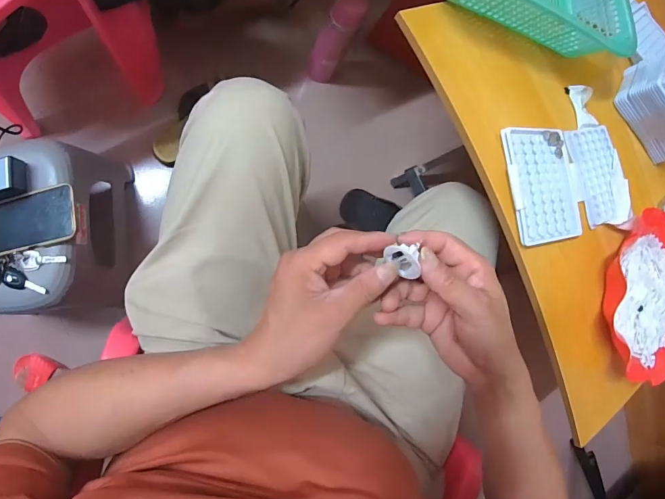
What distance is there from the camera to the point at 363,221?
0.91m

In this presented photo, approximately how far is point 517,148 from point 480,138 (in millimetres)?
45

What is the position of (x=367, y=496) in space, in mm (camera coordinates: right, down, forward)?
(25, 187, 275)

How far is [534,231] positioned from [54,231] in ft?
1.97

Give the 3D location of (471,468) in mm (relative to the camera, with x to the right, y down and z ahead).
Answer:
(162, 259, 422)

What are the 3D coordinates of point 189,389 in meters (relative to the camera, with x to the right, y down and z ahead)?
(-0.108, 0.105, 0.287)

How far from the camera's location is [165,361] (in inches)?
11.37

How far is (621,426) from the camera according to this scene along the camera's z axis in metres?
1.07

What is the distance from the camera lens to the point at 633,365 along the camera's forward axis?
16.11 inches

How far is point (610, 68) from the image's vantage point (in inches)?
19.18

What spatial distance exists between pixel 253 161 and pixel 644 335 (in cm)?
53.5

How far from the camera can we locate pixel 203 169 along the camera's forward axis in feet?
1.21

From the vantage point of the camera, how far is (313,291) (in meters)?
0.30

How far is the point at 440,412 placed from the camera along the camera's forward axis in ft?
1.47

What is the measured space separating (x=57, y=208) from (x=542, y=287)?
2.051 feet

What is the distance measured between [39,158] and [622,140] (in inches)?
34.35

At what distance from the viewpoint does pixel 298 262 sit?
29.9 centimetres

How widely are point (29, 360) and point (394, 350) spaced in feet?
2.56
